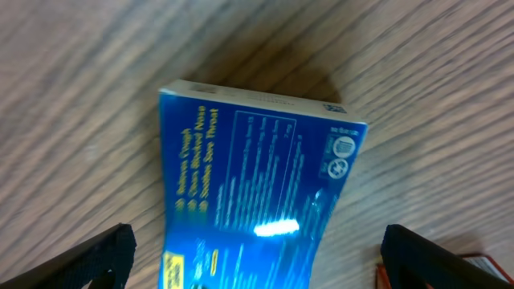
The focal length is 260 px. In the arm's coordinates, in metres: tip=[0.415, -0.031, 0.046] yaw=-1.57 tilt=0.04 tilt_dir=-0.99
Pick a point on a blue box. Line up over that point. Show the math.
Blue box: pixel (259, 148)
Spot straight below the gripper: (253, 206)
Offset right in the picture ~ 0.003 m
Offset up in the picture ~ 0.026 m
Picture right, in the arm's axes = (cos(yaw), sin(yaw)) = (cos(-1.57), sin(-1.57)) = (0.001, -1.000)
Picture up, in the arm's axes = (-sin(yaw), cos(yaw)) = (1.000, 0.001)
Move = offset right * picture right + offset up * picture up = 0.003 * (0.001, -1.000) + 0.026 * (1.000, 0.001) = (0.026, -0.003) m
New position = tip + move = (0.415, -0.031) + (0.026, -0.003) = (0.441, -0.034) m
Length of the move = sqrt(0.026**2 + (-0.003)**2) = 0.026 m
Lined up to begin with (within 0.02 m)? 0.026 >= 0.02, so no
